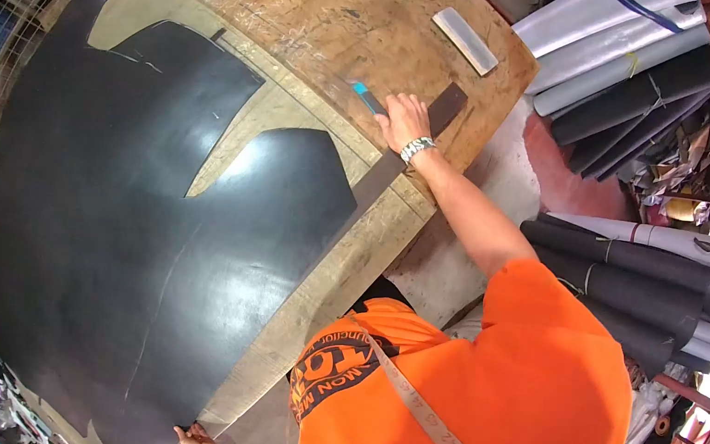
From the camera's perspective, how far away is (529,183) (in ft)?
5.098

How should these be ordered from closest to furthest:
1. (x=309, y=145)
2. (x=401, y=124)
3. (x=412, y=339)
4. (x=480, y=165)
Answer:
(x=412, y=339)
(x=401, y=124)
(x=309, y=145)
(x=480, y=165)

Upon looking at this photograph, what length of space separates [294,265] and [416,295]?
3.612ft

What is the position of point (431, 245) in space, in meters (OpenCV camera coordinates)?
(0.394, 0.120, 1.422)

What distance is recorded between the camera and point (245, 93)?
457mm

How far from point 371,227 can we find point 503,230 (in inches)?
9.67

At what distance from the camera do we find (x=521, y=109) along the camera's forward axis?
1.502m

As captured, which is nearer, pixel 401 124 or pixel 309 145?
pixel 401 124

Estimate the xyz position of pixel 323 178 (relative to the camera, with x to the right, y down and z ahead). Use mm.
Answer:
(-57, -77, 503)

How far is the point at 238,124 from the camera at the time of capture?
1.517ft

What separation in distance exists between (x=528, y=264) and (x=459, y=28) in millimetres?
546

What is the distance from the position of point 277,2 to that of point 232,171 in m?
0.388

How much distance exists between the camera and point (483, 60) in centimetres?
53.0

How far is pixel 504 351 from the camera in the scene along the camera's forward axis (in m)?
0.192

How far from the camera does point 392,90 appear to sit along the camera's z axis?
1.734 ft

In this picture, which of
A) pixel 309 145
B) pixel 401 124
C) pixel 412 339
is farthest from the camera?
pixel 309 145

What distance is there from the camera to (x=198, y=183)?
0.461 m

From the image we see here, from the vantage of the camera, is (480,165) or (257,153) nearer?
(257,153)

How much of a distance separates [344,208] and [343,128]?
14.7cm

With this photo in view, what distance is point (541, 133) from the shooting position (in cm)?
150.9

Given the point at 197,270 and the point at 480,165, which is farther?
the point at 480,165

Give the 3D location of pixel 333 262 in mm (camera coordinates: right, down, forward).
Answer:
(-39, 75, 521)

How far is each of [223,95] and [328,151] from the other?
229 mm
